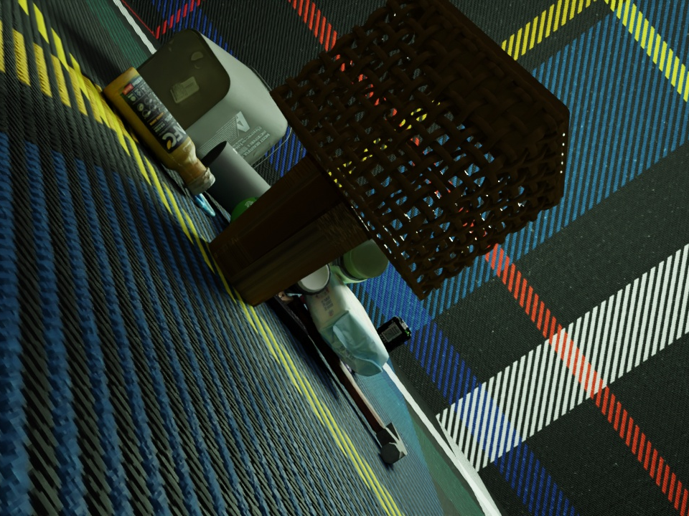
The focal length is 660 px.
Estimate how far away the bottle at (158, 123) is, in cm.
88.9
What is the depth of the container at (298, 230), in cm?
81.9
